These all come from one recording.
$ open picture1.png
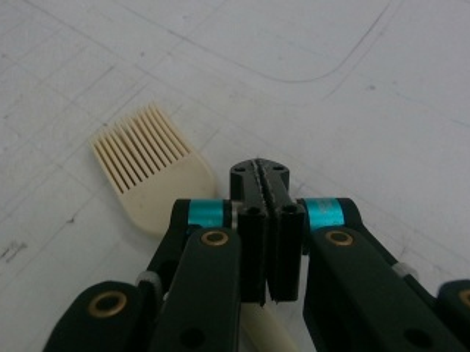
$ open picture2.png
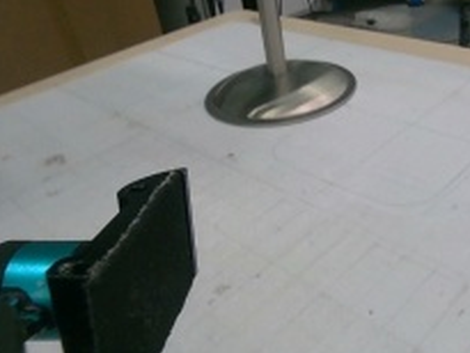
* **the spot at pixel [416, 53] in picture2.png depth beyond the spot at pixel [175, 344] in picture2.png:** 10.0 inches
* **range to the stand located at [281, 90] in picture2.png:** 18.6 inches
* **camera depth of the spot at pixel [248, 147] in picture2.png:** 16.1 inches
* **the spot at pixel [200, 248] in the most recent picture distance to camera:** 12.4 inches
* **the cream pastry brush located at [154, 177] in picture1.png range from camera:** 4.6 inches
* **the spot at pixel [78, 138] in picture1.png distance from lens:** 4.9 inches
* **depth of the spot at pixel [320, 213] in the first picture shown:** 3.0 inches
